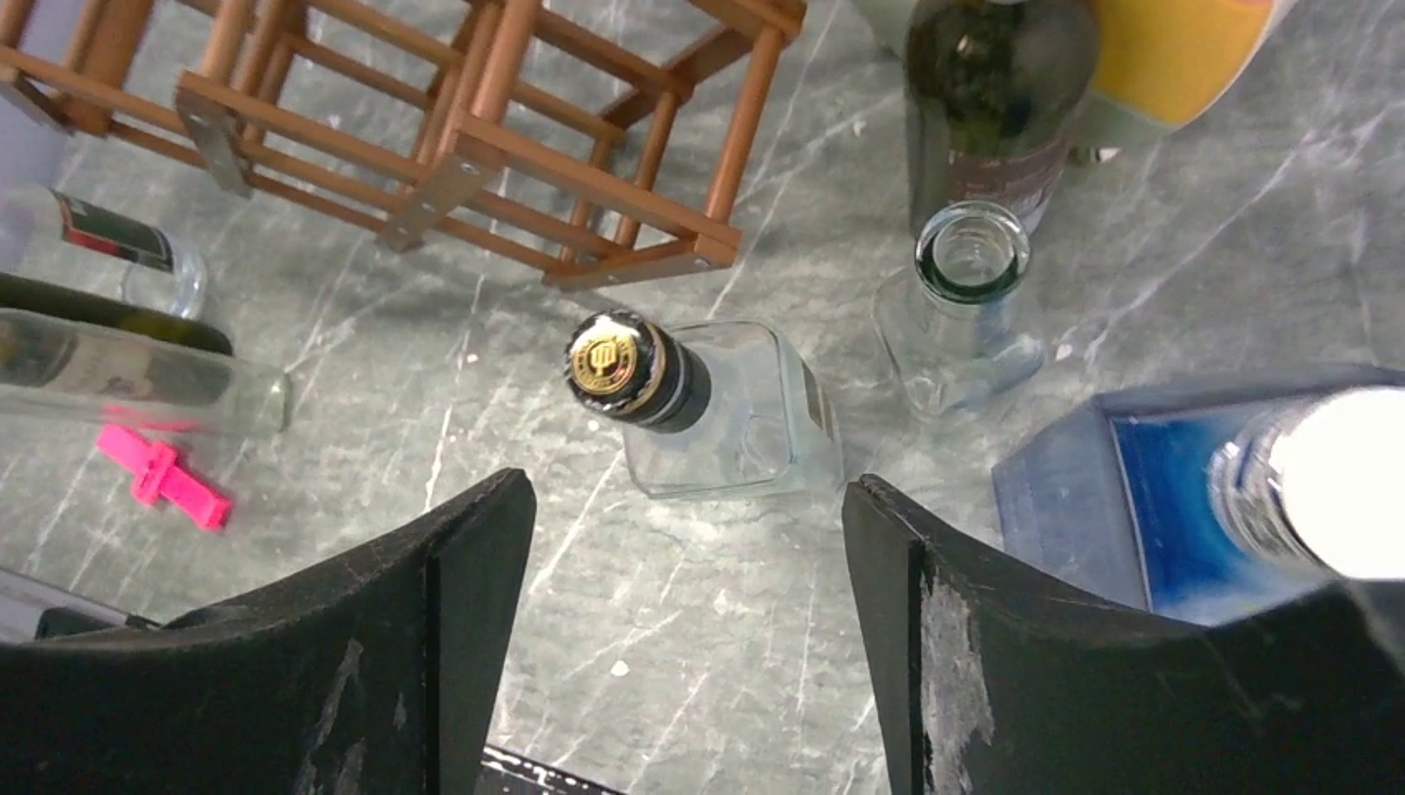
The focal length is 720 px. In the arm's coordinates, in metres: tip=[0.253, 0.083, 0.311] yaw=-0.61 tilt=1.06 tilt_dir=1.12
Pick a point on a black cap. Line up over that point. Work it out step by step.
Black cap: pixel (637, 376)
Where the gripper would land: (842, 508)
Error right in the image ~ -0.024 m
Error up in the image ~ 0.029 m
Image right, in the arm's axes = (cos(yaw), sin(yaw)) = (cos(-0.61), sin(-0.61)) = (0.820, -0.573)
Image up, in the arm's axes = (-sin(yaw), cos(yaw)) = (0.573, 0.820)
Move = error right * image right + error up * image up = -0.024 * (0.820, -0.573) + 0.029 * (0.573, 0.820) = (-0.003, 0.038) m
Goal = tip + move = (0.253, 0.083) + (-0.003, 0.038) = (0.250, 0.121) m
Distance to move = sqrt((-0.003)**2 + 0.038**2) = 0.038 m
Lined up before the move (within 0.02 m)? 0.038 >= 0.02, so no
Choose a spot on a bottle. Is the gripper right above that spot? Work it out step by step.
Bottle: pixel (1003, 53)
Where the gripper would land: (842, 508)
Error right in the image ~ 0.082 m
Error up in the image ~ 0.156 m
Image right, in the arm's axes = (cos(yaw), sin(yaw)) = (cos(-0.61), sin(-0.61)) = (0.820, -0.573)
Image up, in the arm's axes = (-sin(yaw), cos(yaw)) = (0.573, 0.820)
Move = error right * image right + error up * image up = 0.082 * (0.820, -0.573) + 0.156 * (0.573, 0.820) = (0.157, 0.081) m
Goal = tip + move = (0.253, 0.083) + (0.157, 0.081) = (0.410, 0.164) m
Distance to move = sqrt(0.157**2 + 0.081**2) = 0.177 m
Lined up (within 0.02 m)? 0.177 >= 0.02, so no
